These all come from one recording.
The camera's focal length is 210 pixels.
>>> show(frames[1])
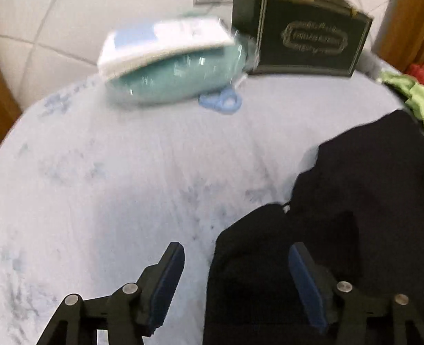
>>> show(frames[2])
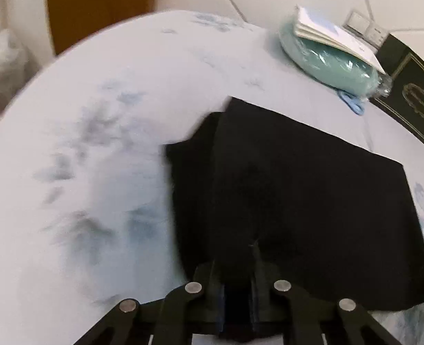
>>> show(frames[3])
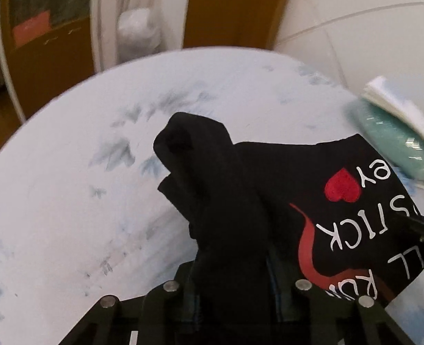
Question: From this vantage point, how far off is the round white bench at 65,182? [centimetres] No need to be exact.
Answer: 23

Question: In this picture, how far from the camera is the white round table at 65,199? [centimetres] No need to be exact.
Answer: 21

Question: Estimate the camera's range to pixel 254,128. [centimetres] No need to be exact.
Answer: 32

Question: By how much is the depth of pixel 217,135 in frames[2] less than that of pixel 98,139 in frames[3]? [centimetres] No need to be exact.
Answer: 7

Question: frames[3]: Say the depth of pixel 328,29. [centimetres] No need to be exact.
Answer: 54

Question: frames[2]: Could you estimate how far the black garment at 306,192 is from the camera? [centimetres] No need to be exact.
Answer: 20

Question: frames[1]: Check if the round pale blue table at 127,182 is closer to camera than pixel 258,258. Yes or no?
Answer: no

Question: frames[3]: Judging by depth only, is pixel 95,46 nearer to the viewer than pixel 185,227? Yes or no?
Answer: no

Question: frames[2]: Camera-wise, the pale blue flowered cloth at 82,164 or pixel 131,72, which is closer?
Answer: pale blue flowered cloth at 82,164

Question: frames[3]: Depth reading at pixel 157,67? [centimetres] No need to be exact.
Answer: 43

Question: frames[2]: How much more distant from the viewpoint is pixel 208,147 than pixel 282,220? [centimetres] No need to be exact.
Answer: 3

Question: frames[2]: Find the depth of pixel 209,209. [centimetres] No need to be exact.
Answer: 17

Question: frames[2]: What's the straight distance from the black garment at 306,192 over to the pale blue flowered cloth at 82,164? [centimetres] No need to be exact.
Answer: 23

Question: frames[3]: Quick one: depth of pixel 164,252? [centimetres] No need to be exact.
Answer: 19

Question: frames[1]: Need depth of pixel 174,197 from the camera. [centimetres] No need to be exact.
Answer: 24

